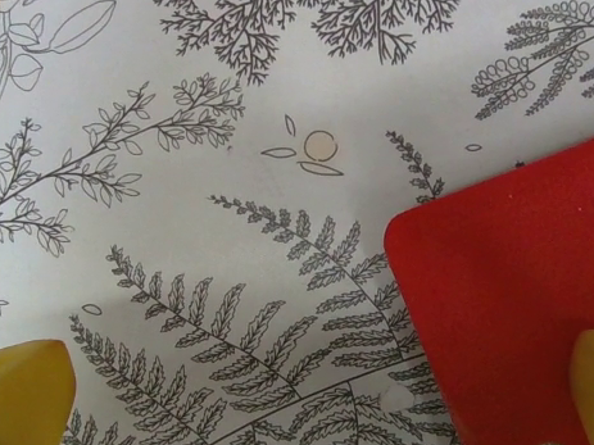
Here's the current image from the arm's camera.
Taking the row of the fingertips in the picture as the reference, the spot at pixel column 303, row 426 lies below it.
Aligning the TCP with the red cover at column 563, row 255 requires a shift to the right.
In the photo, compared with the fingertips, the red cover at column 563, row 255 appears higher.
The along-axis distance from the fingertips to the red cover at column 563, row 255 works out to 13 mm.
